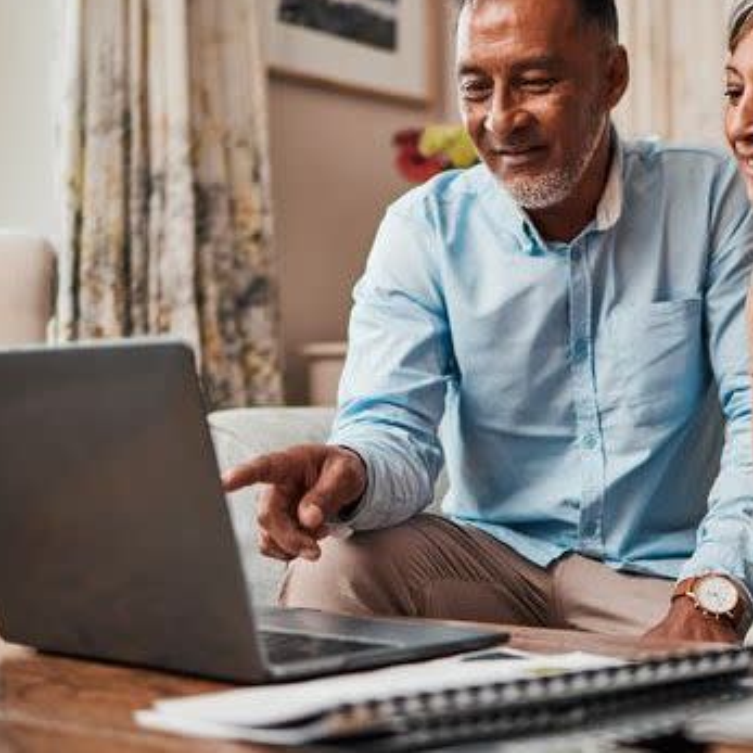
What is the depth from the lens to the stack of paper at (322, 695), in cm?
87.2
